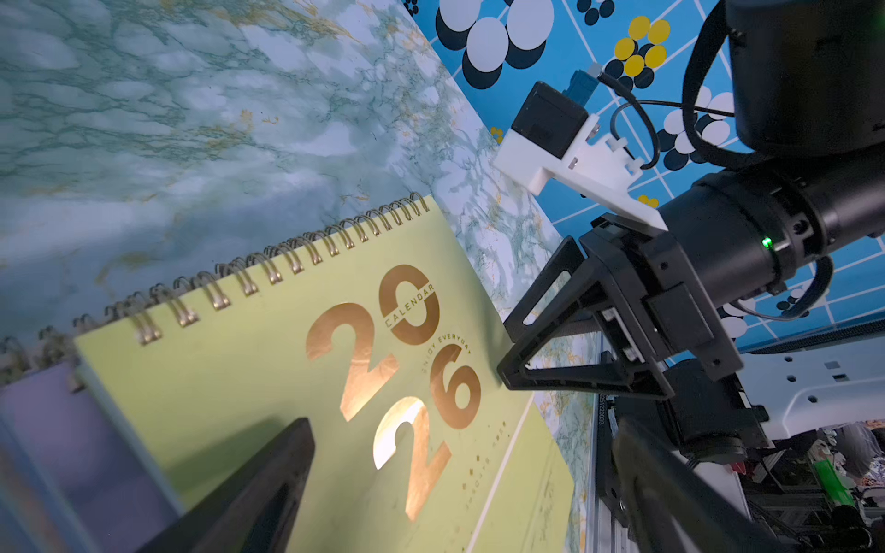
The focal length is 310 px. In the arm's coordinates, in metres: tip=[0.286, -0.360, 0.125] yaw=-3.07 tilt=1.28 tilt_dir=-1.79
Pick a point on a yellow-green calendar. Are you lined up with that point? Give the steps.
Yellow-green calendar: at (351, 332)
Where the gripper would land if it went straight down: (380, 455)
Gap right in the image ≈ -0.024 m
Gap up in the image ≈ 0.038 m
Image right, in the arm's axes = (cos(yaw), sin(yaw)) = (cos(-3.07), sin(-3.07)) = (-0.997, -0.072)
Image up, in the arm's axes = (-sin(yaw), cos(yaw)) = (0.072, -0.997)
Move = gap right * image right + gap up * image up = -0.024 * (-0.997, -0.072) + 0.038 * (0.072, -0.997) = (0.027, -0.036) m
Goal = tip + move = (0.286, -0.360) + (0.027, -0.036) = (0.313, -0.396) m
Length of the move = sqrt(0.027^2 + (-0.036)^2) = 0.045 m
Lined up (within 0.02 m)? 0.045 >= 0.02, so no
